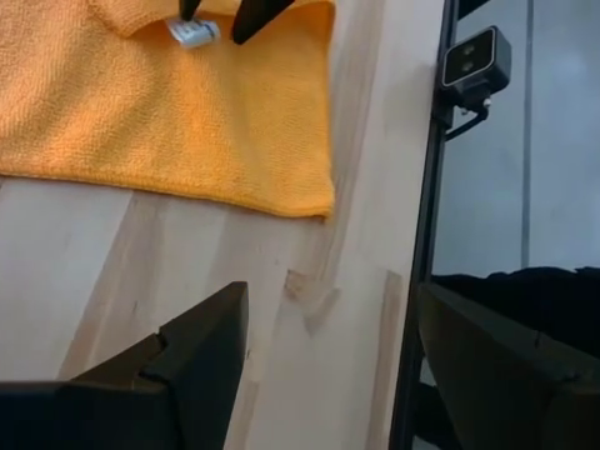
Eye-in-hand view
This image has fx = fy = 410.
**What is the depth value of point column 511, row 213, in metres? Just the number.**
1.869

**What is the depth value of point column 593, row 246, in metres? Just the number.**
2.308

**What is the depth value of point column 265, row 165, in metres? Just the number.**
0.224

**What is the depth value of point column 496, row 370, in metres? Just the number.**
0.071

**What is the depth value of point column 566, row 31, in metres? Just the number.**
2.675

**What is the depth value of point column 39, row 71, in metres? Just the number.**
0.170

